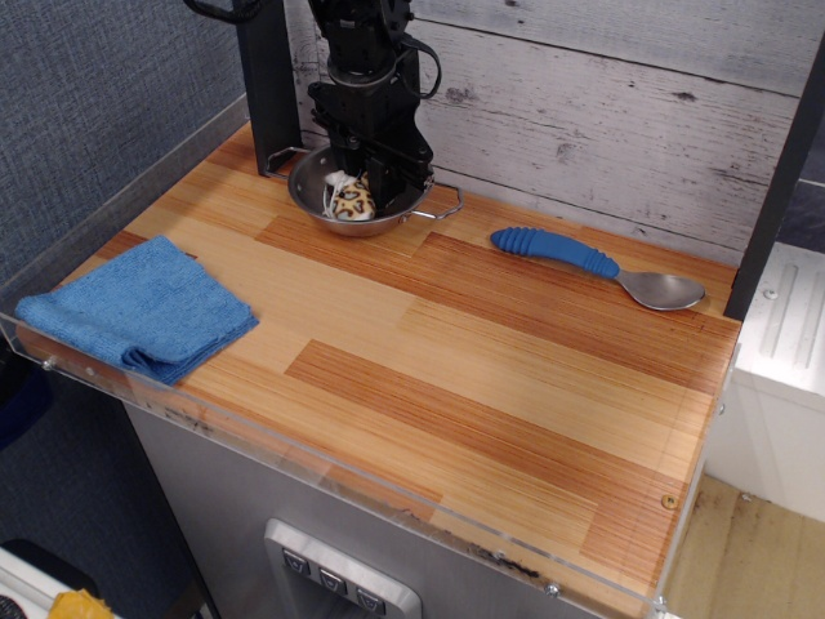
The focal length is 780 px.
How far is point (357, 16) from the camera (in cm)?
41.8
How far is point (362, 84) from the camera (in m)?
0.44
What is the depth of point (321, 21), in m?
0.43
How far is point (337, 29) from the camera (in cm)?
42.4
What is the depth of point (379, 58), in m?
0.44
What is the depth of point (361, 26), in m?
0.42
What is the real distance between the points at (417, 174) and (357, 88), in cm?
6.7
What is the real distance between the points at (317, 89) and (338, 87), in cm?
4.5
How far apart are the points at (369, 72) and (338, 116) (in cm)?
5.4
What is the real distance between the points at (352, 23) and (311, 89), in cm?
9.4
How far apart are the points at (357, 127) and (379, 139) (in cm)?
1.6
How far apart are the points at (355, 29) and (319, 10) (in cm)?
2.3
